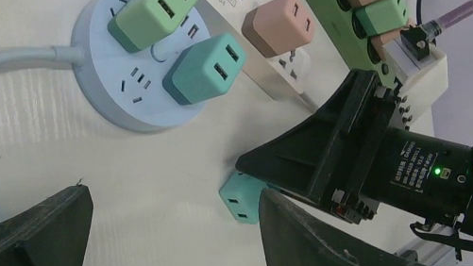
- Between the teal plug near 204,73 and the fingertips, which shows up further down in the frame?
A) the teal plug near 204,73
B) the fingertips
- B
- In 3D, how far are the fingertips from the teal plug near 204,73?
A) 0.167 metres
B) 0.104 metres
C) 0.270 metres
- B
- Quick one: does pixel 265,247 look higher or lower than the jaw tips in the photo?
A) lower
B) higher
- A
